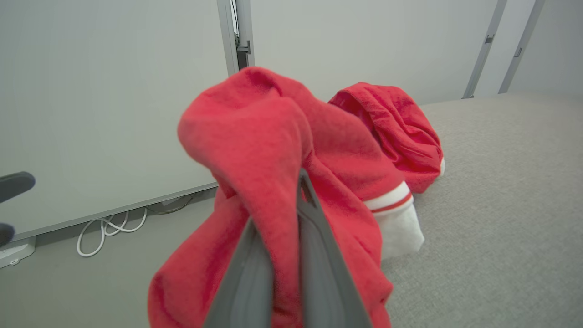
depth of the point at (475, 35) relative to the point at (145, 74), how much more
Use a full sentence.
The depth of the point at (475, 35) minus the depth of the point at (145, 74) comes out to 39.3 centimetres.
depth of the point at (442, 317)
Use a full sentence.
Looking through the camera, the point at (442, 317) is about 15.8 centimetres away.
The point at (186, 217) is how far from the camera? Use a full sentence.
In this image, the depth of the point at (186, 217) is roughly 73.4 centimetres.
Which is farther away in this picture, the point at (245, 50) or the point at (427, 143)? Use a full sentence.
Of the point at (245, 50) and the point at (427, 143), the more distant from the viewpoint is the point at (245, 50).
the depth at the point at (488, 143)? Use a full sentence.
From where the picture was taken, the point at (488, 143) is about 35.8 centimetres away.
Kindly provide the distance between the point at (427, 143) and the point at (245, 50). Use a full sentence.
A straight line from the point at (427, 143) to the point at (245, 50) would be 52.6 centimetres long.
